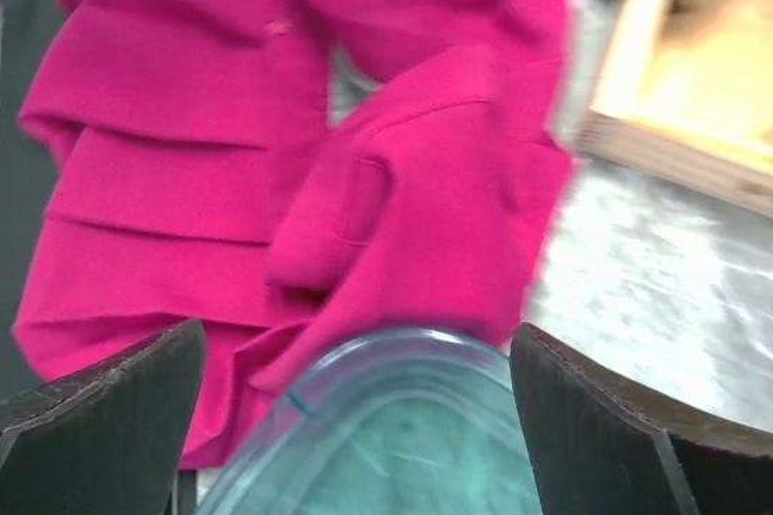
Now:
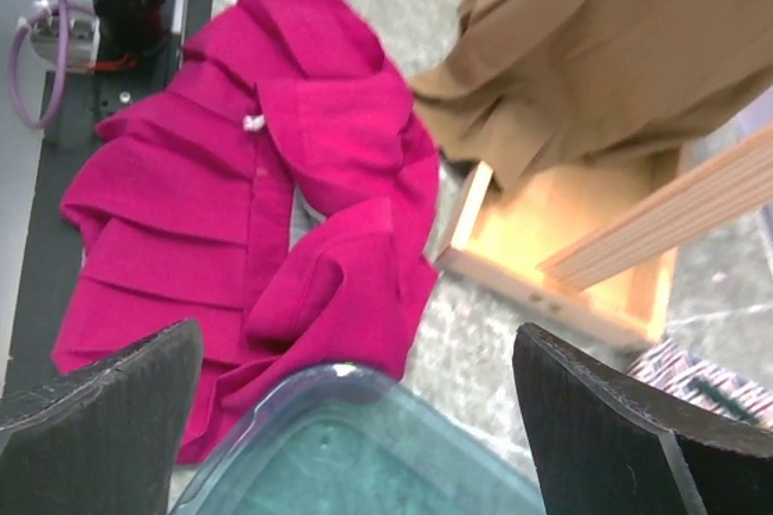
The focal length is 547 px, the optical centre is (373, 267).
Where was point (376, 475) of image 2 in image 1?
[488, 476]
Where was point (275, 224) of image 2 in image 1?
[306, 108]
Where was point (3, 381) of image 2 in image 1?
out of view
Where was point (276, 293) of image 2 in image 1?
[301, 219]
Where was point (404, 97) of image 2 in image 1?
out of view
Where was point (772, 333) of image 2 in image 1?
out of view
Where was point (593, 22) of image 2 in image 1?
out of view
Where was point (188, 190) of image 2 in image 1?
[180, 73]
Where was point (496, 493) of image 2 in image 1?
hidden
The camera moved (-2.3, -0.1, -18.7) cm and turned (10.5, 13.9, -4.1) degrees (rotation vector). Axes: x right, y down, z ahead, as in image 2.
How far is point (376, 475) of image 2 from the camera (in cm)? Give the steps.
In image 1: (488, 476)
Lens distortion: small
With the camera's turn undone = (488, 476) rotated by (-10.5, -13.9, 4.1) degrees = (338, 600)
Shift in y = 600 - 475 = 125 px
Pixels from centre = 600 - 267 = 333 px
Depth = (focal length × move down - pixels from centre × move ahead) / shift = (547 × (-0.1) - 333 × (-18.7)) / 125 = (-54.7 - (-6227.1)) / 125 = 6172.4 / 125 = 49.4 cm
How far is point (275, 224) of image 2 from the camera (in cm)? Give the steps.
In image 1: (306, 108)
Lens distortion: small
With the camera's turn undone = (306, 108) rotated by (-10.5, -13.9, 4.1) degrees = (178, 197)
Shift in x = 178 - 275 = -97 px
Pixels from centre = 178 - 373 = -195 px
Depth = (focal length × move right - pixels from centre × move ahead) / shift = (547 × (-2.3) - (-195) × (-18.7)) / (-97) = (-1258.1 - 3646.5) / (-97) = -4904.6 / (-97) = 50.6 cm
